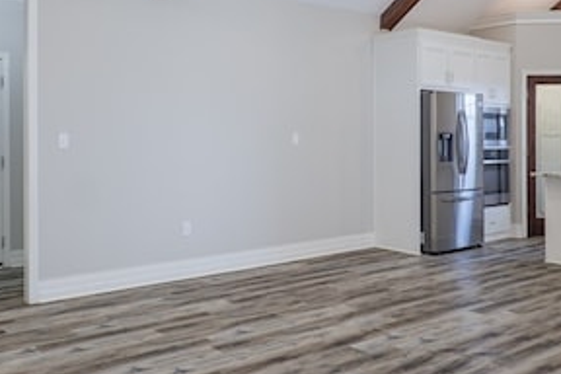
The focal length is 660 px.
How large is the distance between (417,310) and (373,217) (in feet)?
8.51

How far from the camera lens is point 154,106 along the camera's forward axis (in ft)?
18.3

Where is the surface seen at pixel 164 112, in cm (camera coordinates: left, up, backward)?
(99, 65, -562)

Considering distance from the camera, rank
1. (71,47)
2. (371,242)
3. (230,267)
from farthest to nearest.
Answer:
(371,242), (230,267), (71,47)

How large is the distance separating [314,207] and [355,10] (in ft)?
7.09

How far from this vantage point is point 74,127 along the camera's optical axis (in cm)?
517

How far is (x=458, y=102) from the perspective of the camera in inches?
268

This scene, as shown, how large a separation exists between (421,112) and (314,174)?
1.29m

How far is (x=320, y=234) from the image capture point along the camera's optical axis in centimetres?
683

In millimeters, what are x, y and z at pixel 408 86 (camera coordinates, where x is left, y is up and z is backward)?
(-1338, 1059, -6770)

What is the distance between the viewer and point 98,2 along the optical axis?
17.1ft

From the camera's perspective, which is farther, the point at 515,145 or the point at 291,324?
the point at 515,145

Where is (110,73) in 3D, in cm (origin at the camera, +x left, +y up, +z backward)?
(138, 93, -530)

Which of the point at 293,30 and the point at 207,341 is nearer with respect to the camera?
the point at 207,341

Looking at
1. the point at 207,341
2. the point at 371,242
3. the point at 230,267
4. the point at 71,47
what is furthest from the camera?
the point at 371,242

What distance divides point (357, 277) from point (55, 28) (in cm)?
324

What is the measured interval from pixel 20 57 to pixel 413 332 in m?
4.70

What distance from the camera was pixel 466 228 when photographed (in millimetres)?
7061

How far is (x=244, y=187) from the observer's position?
620 centimetres

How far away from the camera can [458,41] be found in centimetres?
708

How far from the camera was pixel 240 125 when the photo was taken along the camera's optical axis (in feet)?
20.1

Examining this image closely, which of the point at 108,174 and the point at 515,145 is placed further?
the point at 515,145

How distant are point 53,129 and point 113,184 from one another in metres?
0.66
